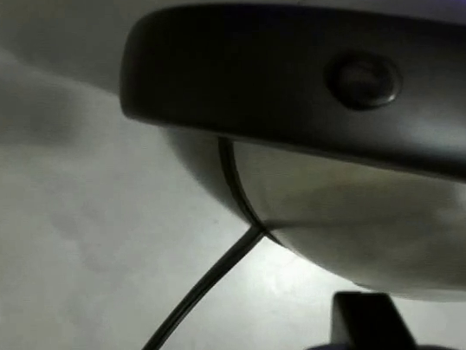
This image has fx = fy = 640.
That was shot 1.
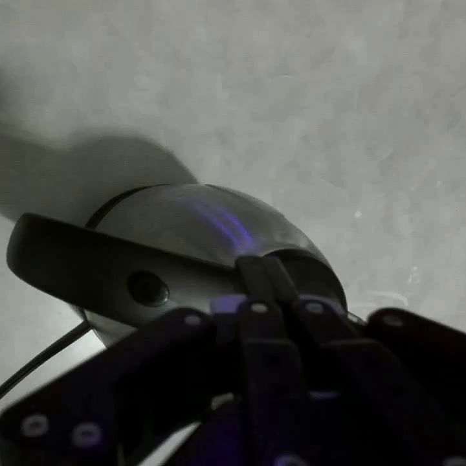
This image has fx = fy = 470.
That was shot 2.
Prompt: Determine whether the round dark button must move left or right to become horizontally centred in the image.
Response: Right.

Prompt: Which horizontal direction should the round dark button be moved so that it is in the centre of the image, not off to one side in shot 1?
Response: Left.

